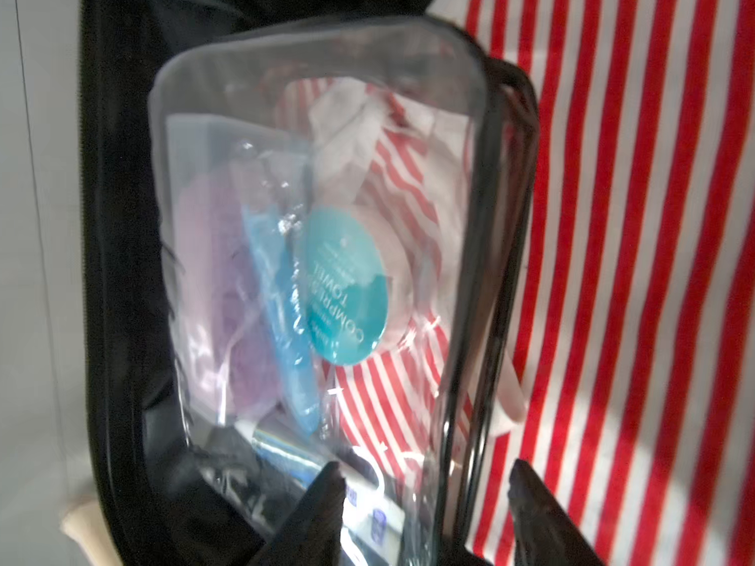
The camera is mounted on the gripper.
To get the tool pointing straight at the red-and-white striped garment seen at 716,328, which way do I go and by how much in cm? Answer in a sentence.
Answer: Getting the TCP in line with the red-and-white striped garment seen at 716,328 takes 7.5 cm right and 4.1 cm up.
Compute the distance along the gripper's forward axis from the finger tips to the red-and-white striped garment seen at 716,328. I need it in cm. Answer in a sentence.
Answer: Along where the gripper points, the separation between its tips and the red-and-white striped garment seen at 716,328 is 0.8 cm.
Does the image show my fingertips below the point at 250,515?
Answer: No.
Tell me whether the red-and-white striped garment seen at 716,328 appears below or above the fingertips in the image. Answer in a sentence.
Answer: In the image, the red-and-white striped garment seen at 716,328 is above the fingertips.
